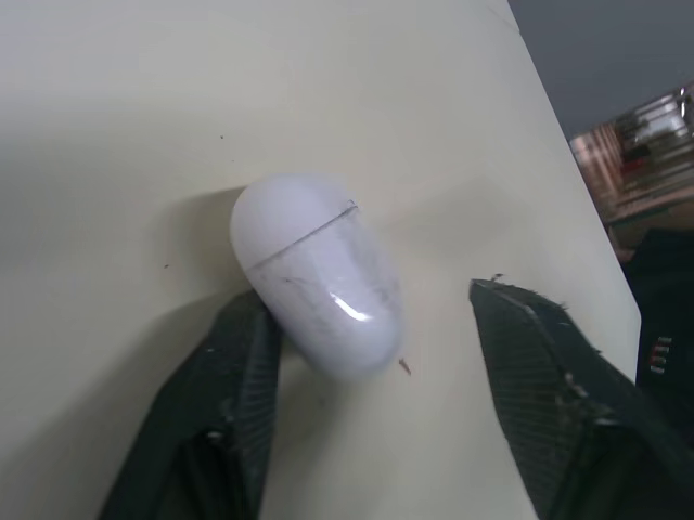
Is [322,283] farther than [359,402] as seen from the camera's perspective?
No

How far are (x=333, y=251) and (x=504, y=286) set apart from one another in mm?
37

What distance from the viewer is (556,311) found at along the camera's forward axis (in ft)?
0.252

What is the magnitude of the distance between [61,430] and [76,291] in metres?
0.024

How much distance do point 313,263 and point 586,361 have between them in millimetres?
48

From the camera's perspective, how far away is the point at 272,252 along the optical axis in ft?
0.258

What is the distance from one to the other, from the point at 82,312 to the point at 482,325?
0.251 ft

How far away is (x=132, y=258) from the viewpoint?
0.273ft

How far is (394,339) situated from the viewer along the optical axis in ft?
0.269

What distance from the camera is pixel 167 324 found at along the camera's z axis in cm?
8.3

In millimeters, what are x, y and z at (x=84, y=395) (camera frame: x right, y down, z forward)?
(-45, 23, 72)

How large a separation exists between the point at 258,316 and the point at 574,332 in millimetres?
56

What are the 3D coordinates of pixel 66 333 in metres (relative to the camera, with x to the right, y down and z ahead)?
(-0.049, 0.013, 0.073)

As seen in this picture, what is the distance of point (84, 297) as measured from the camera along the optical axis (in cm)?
7.6

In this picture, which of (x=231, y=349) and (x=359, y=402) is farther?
(x=359, y=402)

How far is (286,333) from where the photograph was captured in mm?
85

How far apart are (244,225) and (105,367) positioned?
0.117 ft

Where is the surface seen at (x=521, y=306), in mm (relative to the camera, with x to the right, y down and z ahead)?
(32, 8, 77)

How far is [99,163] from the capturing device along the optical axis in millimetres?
84

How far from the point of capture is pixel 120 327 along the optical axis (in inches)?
3.09
